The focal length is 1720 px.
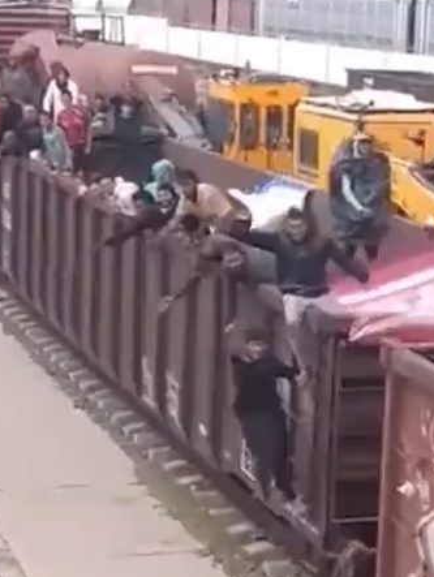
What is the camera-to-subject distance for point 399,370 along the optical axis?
834cm

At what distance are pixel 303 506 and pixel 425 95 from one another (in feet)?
66.1

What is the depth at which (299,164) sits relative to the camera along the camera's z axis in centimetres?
2434

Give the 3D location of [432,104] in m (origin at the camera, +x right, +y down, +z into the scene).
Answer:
(3.23, -2.76, 25.80)

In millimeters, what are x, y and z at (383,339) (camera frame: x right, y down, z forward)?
(888, 271, 9172)

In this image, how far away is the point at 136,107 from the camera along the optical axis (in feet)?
63.3

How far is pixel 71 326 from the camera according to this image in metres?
16.3

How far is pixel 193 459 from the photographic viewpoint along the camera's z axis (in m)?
13.3

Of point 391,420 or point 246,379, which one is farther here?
point 246,379

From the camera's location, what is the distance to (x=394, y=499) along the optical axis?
28.0 feet

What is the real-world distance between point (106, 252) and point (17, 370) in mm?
2530

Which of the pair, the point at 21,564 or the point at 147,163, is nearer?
the point at 21,564

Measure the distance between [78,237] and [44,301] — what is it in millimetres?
1801

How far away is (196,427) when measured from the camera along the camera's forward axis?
12.1 metres

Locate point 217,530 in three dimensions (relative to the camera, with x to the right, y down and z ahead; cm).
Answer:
(0, 164, 1170)

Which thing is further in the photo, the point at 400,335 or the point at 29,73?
the point at 29,73

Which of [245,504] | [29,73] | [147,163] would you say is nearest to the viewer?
[245,504]

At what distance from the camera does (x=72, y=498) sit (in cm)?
1258

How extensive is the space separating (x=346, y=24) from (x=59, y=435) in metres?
53.1

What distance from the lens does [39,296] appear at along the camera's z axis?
58.4 feet

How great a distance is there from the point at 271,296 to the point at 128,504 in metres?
2.84

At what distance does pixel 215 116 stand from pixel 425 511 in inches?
737

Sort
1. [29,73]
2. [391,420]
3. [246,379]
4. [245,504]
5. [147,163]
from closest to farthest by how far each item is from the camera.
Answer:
1. [391,420]
2. [246,379]
3. [245,504]
4. [147,163]
5. [29,73]
